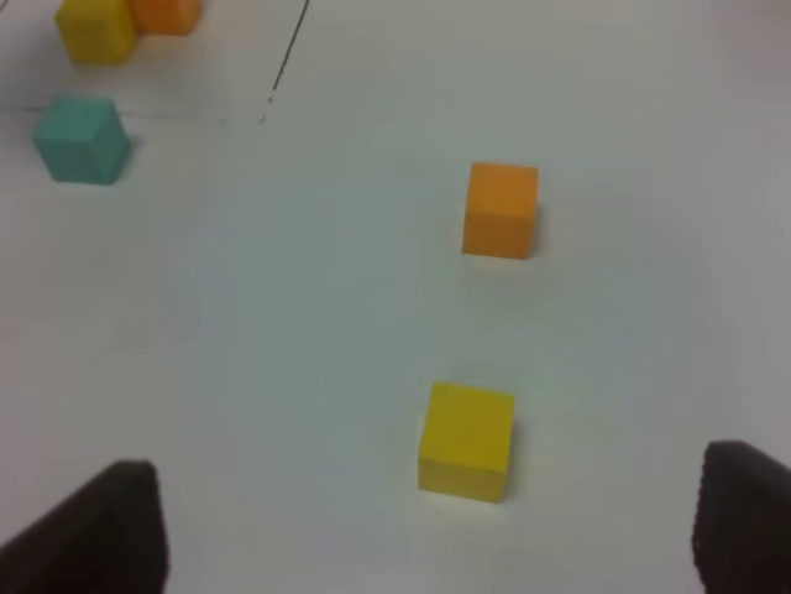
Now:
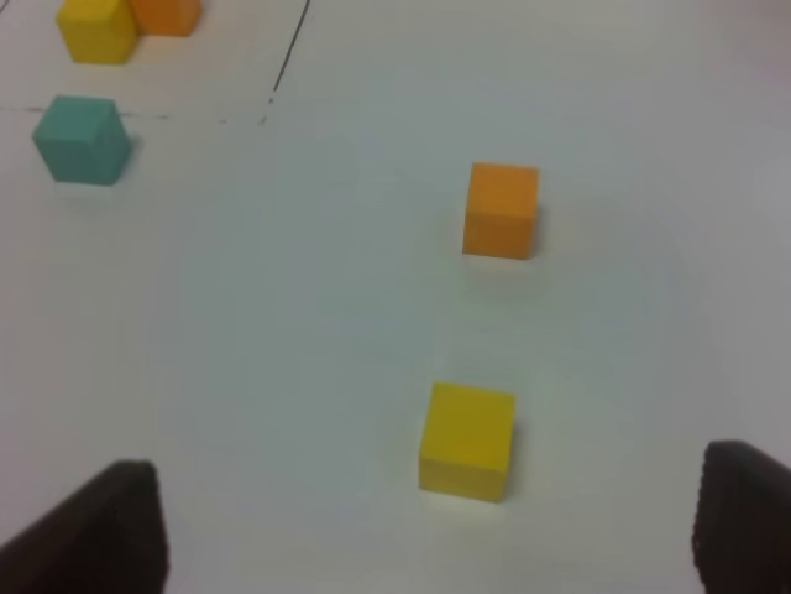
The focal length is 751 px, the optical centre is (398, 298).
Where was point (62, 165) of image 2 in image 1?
[61, 165]
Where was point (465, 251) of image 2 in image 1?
[464, 251]
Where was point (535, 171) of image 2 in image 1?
[535, 170]
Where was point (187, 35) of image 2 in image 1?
[186, 34]
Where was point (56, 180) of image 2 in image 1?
[55, 180]
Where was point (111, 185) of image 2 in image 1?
[110, 184]
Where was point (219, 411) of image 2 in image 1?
[218, 411]
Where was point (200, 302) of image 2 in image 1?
[199, 302]
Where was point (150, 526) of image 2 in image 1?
on the gripper
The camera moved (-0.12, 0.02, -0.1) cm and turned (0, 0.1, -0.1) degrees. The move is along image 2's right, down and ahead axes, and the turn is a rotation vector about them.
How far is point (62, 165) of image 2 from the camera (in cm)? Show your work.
Match in image 1: (61, 165)
Lens distortion: small
Without the rotation = (61, 165) rotated by (0, -0.1, 0.1) degrees = (60, 164)
Parallax in x = 60 - 62 = -2 px, too small to triangulate
Estimated depth ≈ 50.0 cm
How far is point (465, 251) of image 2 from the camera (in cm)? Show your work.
Match in image 1: (464, 251)
Lens distortion: small
Without the rotation = (464, 251) rotated by (0, -0.1, 0.1) degrees = (463, 251)
Parallax in x = 463 - 465 = -2 px, too small to triangulate
Estimated depth ≈ 47.1 cm
